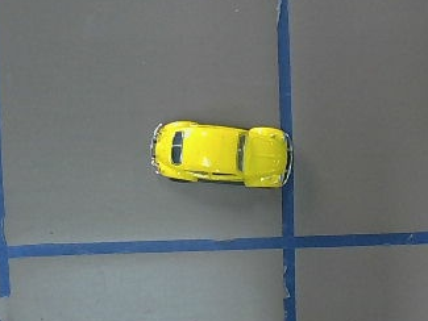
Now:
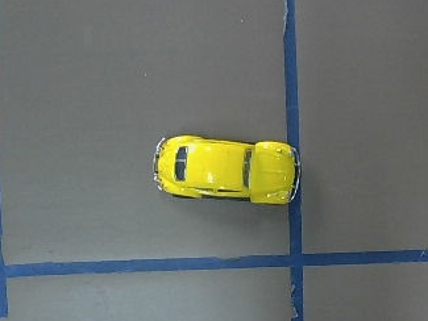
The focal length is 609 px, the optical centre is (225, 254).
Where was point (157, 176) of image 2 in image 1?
[154, 161]
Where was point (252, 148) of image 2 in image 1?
[246, 133]
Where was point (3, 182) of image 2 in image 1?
[6, 165]
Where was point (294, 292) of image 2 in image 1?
[286, 273]
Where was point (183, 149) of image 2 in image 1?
[180, 134]
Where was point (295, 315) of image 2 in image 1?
[287, 295]
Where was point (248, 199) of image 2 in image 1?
[242, 183]
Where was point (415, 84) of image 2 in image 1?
[404, 73]
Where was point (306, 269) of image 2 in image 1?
[298, 251]
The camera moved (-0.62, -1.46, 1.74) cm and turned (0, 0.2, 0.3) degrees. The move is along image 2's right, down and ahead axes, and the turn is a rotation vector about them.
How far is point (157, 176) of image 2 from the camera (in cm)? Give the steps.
Same point in image 1: (154, 161)
Lens distortion: small
Without the rotation = (154, 161) rotated by (0, -0.2, -0.3) degrees = (151, 161)
Disparity in y = 161 - 176 = -15 px
Pixels from centre = 161 - 254 = -93 px
Depth = (focal length * move down - pixels from centre * move ahead) / disparity = (609 * (-1.46) - (-93) * 1.74) / (-15) = (-889.14 - (-161.82)) / (-15) = -727.32 / (-15) = 48.5 cm
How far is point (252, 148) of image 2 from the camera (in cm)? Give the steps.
Same point in image 1: (246, 133)
Lens distortion: small
Without the rotation = (246, 133) rotated by (0, -0.2, -0.3) degrees = (243, 133)
Disparity in y = 133 - 148 = -15 px
Pixels from centre = 133 - 254 = -121 px
Depth = (focal length * move down - pixels from centre * move ahead) / disparity = (609 * (-1.46) - (-121) * 1.74) / (-15) = (-889.14 - (-210.54)) / (-15) = -678.6 / (-15) = 45.2 cm
